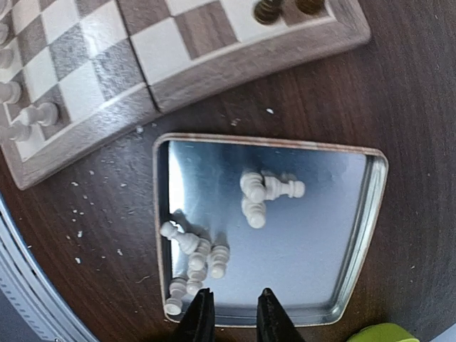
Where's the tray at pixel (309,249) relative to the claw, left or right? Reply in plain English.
Easy: right.
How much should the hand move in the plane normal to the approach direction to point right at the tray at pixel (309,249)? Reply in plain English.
Aligning the claw with the tray at pixel (309,249) in the gripper frame takes 6.2 centimeters to the right and 4.8 centimeters down.
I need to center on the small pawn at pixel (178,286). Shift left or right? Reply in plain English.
Left.
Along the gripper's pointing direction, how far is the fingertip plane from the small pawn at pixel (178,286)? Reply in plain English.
The small pawn at pixel (178,286) is 6.7 centimeters ahead.
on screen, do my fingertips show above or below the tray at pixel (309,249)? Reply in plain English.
In the 2D image, the fingertips are below the tray at pixel (309,249).
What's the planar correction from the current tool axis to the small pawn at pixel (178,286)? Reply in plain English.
The sideways and vertical offset from the gripper's axis to the small pawn at pixel (178,286) is 4.7 centimeters to the left and 7.8 centimeters down.
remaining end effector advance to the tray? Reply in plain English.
About 8.1 centimeters.
